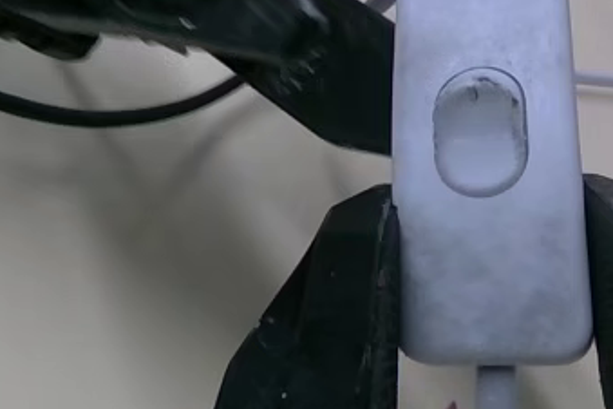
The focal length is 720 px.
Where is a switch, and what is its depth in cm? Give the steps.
Location: (487, 180)
Endpoints: (480, 69), (480, 196)
Apparent size = 196 − 69 = 127 px
True size ≈ 1.7 cm
Distance from the camera = focal length × true size / apparent size = 720 × 1.7 / 127 = 9.6 cm
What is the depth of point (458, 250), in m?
0.089
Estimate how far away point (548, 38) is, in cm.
9.5
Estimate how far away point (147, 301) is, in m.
0.202
